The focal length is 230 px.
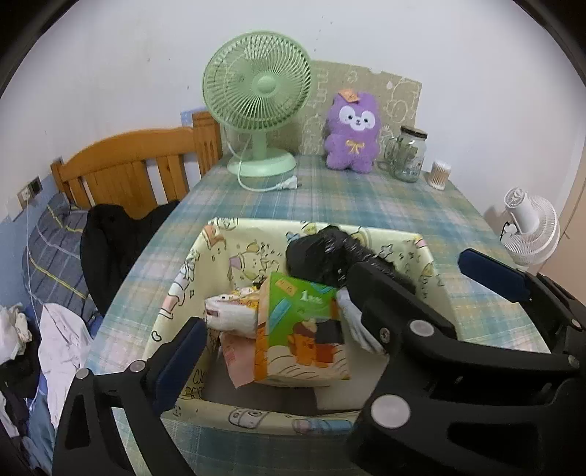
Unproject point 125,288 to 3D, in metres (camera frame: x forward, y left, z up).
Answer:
(0.240, 0.231, -0.044)

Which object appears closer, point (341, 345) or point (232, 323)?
point (341, 345)

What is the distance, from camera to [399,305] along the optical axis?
6.7 cm

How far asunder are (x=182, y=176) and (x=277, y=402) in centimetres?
69.8

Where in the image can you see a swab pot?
(439, 174)

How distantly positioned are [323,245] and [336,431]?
11.8 cm

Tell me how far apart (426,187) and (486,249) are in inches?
9.52

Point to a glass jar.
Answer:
[408,154]

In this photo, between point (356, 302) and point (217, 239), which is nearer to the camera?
point (356, 302)

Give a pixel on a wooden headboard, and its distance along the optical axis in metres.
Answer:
[139, 164], 0.589 metres

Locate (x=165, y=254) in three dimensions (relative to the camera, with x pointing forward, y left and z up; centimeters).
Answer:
(29.1, 19.0, 0.3)

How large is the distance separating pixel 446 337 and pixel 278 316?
95 mm

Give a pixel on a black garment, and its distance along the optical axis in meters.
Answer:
(109, 238), 0.527 meters

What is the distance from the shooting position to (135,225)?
0.67 m

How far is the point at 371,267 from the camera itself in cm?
8.7

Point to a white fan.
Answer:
[530, 230]

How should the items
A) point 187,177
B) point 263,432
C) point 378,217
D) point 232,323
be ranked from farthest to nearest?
point 187,177 > point 378,217 > point 232,323 > point 263,432

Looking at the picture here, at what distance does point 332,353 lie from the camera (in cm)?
12.5

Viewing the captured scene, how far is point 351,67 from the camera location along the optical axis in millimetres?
414

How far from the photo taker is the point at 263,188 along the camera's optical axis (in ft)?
1.43

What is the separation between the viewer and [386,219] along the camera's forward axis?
37.5 centimetres

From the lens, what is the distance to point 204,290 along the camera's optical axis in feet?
0.55

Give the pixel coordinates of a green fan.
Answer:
[256,84]
